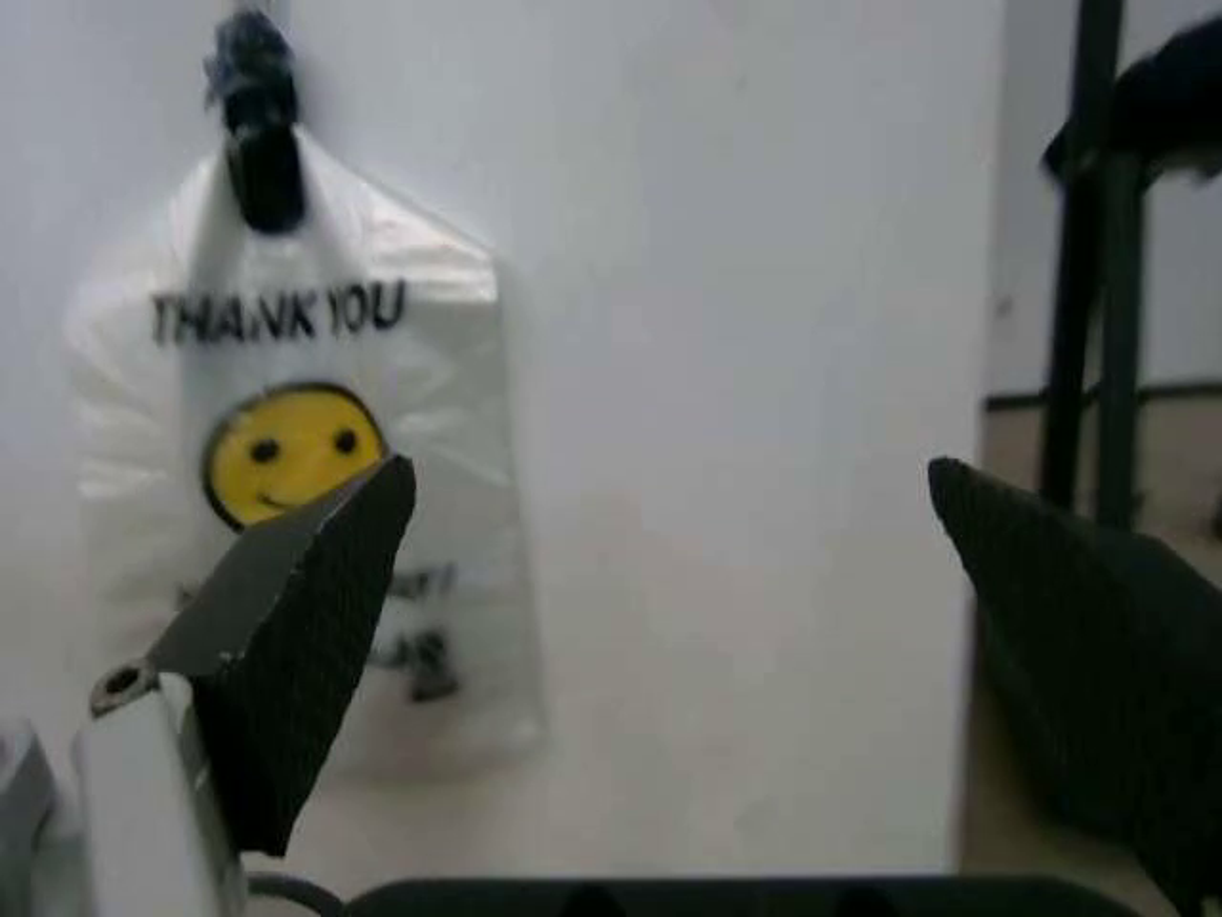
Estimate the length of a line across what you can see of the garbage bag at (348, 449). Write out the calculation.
Real size ≈ 29.9 cm
Opposite edges: (79, 479), (508, 432)
Size in pixels = √((508 - 79)² + (479 - 432)²) = 432 px
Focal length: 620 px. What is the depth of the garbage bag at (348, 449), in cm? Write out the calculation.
Distance = focal length × real size / size in pixels = 620 × 29.9 / 432 = 42.9 cm
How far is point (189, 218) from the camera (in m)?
0.413
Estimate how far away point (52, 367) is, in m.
0.442
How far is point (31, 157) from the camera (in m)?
0.420
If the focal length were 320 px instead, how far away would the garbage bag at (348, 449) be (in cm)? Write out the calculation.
Distance = focal length × real size / size in pixels = 320 × 29.9 / 432 = 22.1 cm
